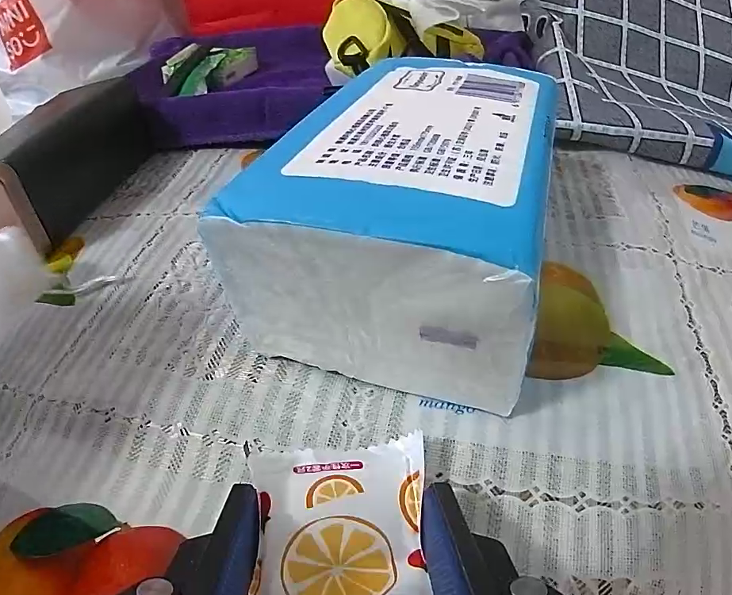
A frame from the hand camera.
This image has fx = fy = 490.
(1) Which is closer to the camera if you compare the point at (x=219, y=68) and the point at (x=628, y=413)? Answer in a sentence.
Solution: It's the point at (x=628, y=413).
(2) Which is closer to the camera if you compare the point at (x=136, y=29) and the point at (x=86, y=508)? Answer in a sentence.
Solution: It's the point at (x=86, y=508).
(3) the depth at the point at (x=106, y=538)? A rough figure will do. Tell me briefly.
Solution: Depth: 114 mm.
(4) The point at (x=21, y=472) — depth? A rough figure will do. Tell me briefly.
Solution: Roughly 130 mm from the viewpoint.
